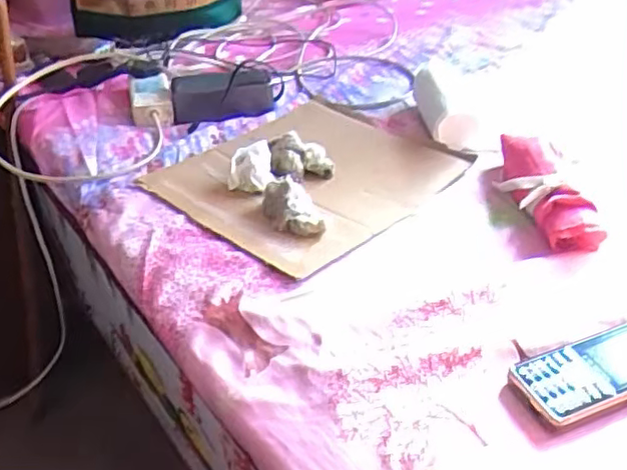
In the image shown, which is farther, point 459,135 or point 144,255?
point 459,135

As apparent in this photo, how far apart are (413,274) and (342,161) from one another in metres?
0.228

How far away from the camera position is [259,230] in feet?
2.046

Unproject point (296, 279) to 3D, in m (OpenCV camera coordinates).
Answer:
(-0.015, 0.040, 0.562)

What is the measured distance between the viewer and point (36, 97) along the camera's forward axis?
84.8 centimetres

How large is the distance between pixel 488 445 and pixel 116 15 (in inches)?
35.52

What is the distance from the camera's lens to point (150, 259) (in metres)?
0.587

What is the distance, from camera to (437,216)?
2.137ft

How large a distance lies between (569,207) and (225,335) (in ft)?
1.132

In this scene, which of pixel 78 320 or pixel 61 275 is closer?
pixel 61 275

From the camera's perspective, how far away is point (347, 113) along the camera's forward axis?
0.871 metres

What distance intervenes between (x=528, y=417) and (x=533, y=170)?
1.019ft

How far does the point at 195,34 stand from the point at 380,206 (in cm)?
55.3

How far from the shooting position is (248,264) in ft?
1.905

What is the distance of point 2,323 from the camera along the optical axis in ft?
3.612

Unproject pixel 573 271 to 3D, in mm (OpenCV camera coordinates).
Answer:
(233, 33, 568)

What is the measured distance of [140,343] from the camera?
0.797m

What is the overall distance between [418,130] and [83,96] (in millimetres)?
458

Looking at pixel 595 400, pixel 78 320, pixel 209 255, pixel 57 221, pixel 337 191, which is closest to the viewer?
pixel 595 400

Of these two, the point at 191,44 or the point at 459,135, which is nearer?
the point at 459,135

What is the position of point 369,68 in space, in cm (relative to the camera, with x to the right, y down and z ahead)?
(8.7, -26.2, 99.6)

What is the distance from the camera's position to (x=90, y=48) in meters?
0.945

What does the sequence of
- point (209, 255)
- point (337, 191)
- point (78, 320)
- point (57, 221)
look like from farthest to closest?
1. point (78, 320)
2. point (57, 221)
3. point (337, 191)
4. point (209, 255)
